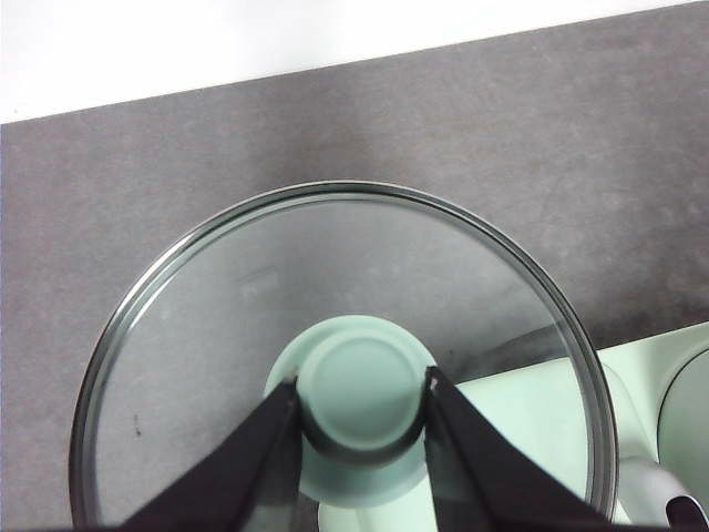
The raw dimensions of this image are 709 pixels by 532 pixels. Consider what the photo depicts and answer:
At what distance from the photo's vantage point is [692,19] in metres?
0.512

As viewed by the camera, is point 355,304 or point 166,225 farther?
point 166,225

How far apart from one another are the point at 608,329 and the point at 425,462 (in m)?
0.325

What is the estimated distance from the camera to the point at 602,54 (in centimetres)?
49.1

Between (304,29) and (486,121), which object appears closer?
(304,29)

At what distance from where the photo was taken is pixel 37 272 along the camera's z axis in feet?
1.299

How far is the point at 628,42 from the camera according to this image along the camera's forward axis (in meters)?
0.497

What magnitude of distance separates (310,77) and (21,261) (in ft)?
0.950

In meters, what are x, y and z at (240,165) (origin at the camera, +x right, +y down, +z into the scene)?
(-0.106, -0.087, 0.436)

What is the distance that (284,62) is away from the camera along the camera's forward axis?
46.0 centimetres

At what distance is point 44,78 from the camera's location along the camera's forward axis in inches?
15.99

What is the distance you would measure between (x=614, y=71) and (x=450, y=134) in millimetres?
178

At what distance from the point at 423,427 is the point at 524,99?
0.428 metres

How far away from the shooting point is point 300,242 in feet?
0.570

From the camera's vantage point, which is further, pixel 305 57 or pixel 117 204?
pixel 305 57

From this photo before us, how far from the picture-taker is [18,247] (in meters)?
0.403

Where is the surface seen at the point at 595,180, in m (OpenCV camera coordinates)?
(0.202, -0.075, 0.440)
